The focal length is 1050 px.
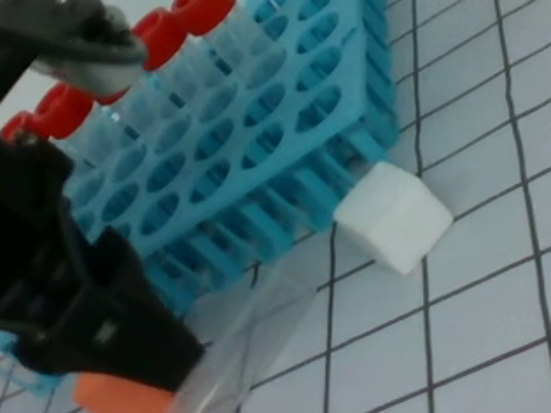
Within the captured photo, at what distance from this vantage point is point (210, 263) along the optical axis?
495 mm

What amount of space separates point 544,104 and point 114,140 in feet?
0.729

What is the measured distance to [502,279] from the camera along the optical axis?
1.260 ft

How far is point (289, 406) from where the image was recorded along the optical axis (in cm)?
41.7

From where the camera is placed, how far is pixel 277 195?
46.5 centimetres

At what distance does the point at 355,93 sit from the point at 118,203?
0.522 feet

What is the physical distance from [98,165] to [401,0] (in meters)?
0.184

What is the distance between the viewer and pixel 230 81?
510 mm

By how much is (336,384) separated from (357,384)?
11mm

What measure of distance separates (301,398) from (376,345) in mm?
37

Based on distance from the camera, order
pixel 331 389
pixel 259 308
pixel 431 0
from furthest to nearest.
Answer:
pixel 431 0, pixel 259 308, pixel 331 389

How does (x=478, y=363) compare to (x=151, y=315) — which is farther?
(x=151, y=315)

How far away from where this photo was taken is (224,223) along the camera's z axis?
1.566ft

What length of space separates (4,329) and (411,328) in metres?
0.150

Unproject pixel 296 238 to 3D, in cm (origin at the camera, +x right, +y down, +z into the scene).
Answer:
(1.0, 1.5, 48.7)

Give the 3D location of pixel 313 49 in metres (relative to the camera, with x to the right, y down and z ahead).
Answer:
(0.018, -0.072, 0.484)

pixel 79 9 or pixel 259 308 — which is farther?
pixel 259 308

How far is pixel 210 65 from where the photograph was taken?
0.507m

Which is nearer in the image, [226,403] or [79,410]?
[226,403]

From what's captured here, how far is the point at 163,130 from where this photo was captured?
1.737 ft

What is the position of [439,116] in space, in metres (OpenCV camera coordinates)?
(0.073, -0.040, 0.473)

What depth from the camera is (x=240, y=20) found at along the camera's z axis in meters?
0.488

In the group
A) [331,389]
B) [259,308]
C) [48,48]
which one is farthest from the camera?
[259,308]
